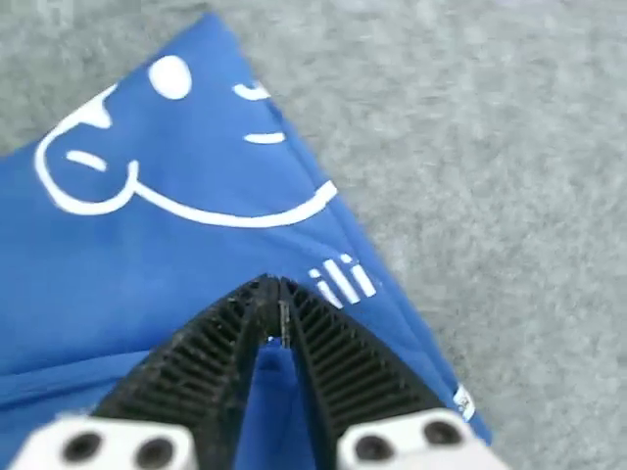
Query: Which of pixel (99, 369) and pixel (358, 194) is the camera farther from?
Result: Pixel (358, 194)
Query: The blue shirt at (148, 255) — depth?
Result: 149mm
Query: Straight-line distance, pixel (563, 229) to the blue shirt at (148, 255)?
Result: 157mm
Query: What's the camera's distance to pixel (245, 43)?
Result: 153mm
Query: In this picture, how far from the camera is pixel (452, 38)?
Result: 163mm
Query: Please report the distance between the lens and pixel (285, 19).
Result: 154mm
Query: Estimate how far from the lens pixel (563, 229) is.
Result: 177mm
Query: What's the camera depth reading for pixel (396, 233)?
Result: 168mm
